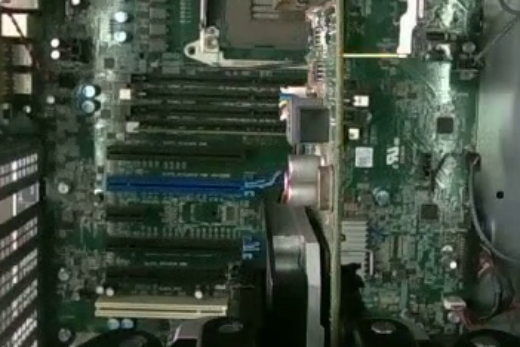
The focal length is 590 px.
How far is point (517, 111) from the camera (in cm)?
40.0
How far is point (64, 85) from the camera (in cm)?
37.7
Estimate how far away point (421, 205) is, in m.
0.388
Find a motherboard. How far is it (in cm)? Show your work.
Location: (172, 61)
Endpoints: (28, 106), (475, 90)
Size in pixels = sqrt((475 - 28)^2 + (106 - 90)^2) = 447 px
Actual size ≈ 29.2 cm
Depth = focal length * actual size / size in pixels = 590 * 29.2 / 447 = 38.5 cm
